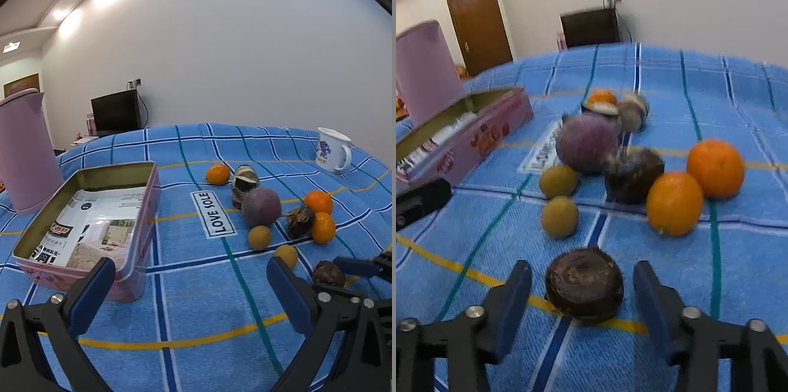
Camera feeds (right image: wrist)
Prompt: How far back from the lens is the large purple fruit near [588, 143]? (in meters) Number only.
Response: 0.170

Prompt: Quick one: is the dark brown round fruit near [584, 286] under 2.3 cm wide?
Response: No

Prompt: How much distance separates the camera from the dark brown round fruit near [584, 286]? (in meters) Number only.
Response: 0.104

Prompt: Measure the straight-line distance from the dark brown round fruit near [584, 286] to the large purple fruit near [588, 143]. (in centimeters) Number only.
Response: 10.5

